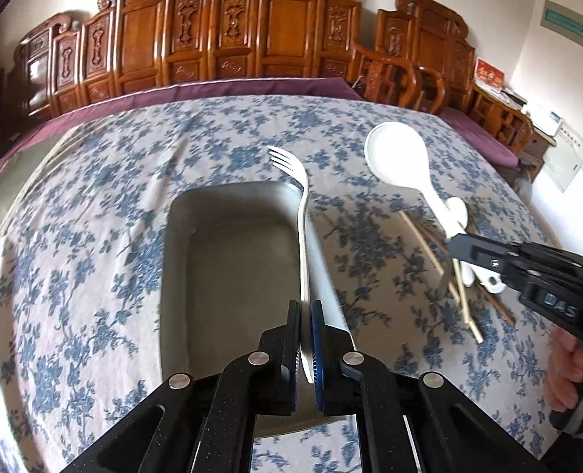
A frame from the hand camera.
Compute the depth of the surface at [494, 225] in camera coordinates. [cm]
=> 32.8 centimetres.
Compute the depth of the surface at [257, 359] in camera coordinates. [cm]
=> 7.7 centimetres.
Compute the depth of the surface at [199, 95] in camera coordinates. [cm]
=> 82.1 centimetres.
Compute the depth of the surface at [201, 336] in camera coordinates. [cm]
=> 19.2 centimetres.
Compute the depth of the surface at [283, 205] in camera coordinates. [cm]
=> 25.5 centimetres.
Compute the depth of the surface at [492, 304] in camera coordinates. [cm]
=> 23.1 centimetres.
